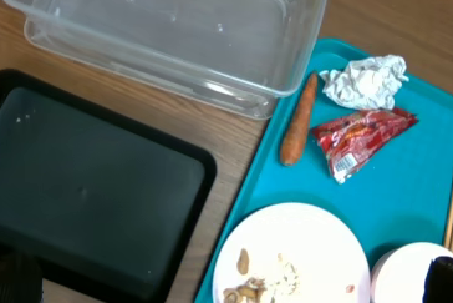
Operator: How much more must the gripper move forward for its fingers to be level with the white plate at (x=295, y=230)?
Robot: Around 31.1 centimetres forward.
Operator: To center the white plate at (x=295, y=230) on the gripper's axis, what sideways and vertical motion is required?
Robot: It's 7.3 centimetres right and 24.8 centimetres down in the gripper's frame.
